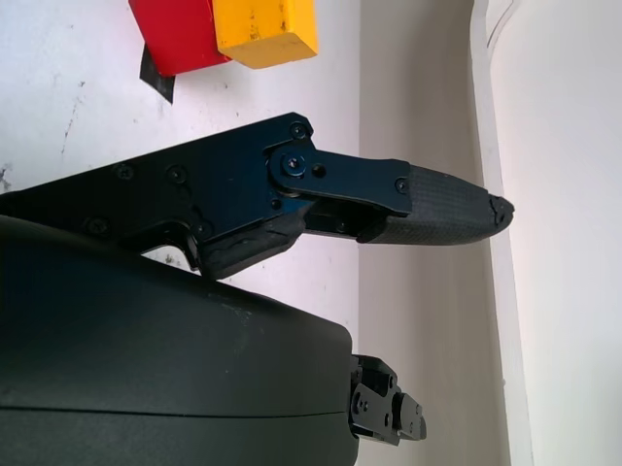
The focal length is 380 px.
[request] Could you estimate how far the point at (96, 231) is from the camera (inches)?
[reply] Roughly 2.9 inches.
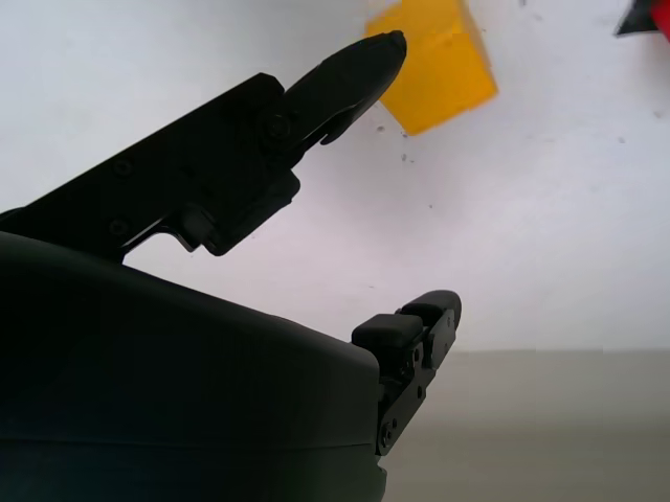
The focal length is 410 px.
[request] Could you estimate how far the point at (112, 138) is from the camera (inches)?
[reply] Roughly 11.2 inches.
